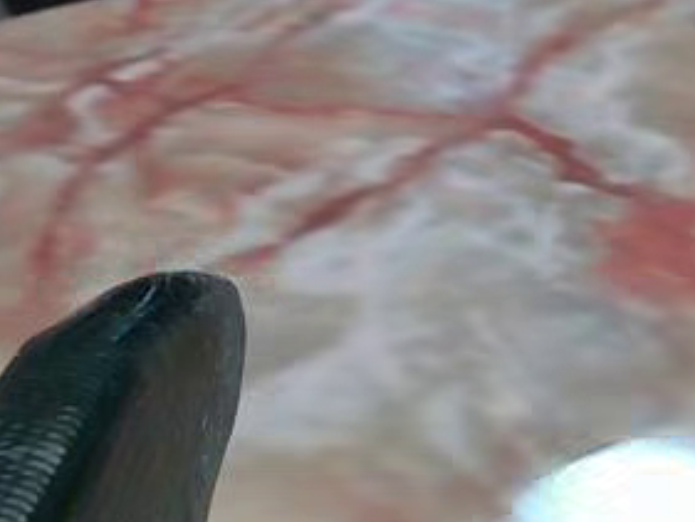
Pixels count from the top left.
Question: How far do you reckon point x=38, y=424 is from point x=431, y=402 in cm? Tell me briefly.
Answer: The distance of point x=38, y=424 from point x=431, y=402 is about 24.5 cm.

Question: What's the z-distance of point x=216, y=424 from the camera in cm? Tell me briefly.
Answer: Point x=216, y=424 sits 10.1 cm from the camera.

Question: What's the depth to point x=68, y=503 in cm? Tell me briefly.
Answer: The camera's distance to point x=68, y=503 comes out to 6.6 cm.

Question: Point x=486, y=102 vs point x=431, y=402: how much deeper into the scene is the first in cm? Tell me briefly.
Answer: Relative to point x=431, y=402, point x=486, y=102 is further back by 14.9 cm.

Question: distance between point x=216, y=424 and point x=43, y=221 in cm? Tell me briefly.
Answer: Between point x=216, y=424 and point x=43, y=221, the distance is 37.6 cm.

